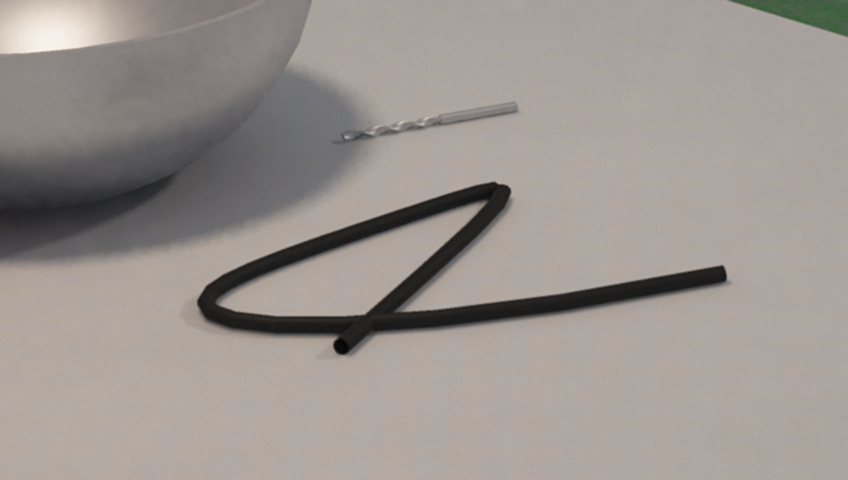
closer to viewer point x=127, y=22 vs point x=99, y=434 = point x=99, y=434
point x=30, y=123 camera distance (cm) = 97.7
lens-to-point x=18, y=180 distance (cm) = 100.0
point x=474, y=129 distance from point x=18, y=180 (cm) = 16.9
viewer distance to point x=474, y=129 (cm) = 109.1
